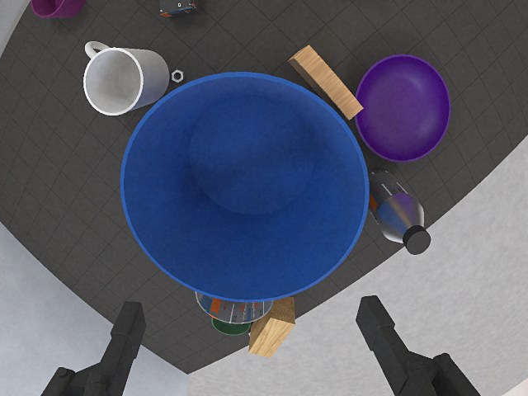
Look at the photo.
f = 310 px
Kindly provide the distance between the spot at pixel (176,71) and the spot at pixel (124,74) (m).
0.08m
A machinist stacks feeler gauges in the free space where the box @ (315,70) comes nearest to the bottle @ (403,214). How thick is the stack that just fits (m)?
0.11m
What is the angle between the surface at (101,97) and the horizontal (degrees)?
90°
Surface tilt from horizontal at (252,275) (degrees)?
81°
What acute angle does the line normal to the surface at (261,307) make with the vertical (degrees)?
86°
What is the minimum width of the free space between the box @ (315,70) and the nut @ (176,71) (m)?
0.14m
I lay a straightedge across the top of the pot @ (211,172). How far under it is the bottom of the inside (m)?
0.16m
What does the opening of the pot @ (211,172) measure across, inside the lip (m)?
0.24m
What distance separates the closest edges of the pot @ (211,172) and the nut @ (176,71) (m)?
0.05m
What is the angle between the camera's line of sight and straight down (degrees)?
24°
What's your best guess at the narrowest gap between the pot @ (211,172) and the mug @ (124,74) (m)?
0.04m
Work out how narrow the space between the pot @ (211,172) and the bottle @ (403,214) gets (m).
0.05m
